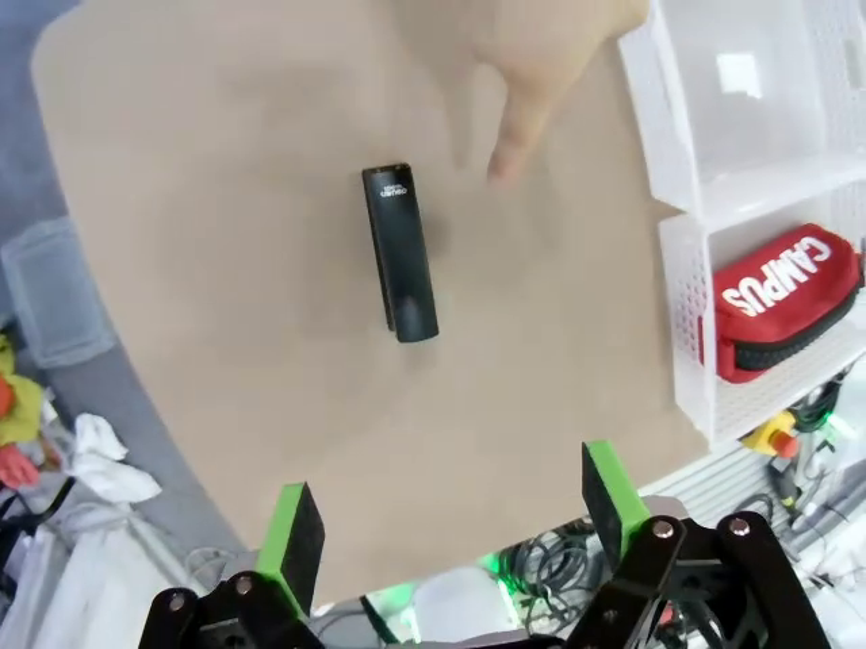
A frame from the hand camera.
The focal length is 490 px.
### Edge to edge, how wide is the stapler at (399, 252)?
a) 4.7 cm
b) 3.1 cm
b

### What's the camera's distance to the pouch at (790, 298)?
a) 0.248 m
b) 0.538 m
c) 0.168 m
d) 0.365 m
d

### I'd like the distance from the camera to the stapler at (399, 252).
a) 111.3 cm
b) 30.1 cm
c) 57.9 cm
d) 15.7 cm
b

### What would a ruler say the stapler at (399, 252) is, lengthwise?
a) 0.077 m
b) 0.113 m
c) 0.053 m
b

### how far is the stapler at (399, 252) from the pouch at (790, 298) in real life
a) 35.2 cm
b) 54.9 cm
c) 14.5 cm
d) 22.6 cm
a

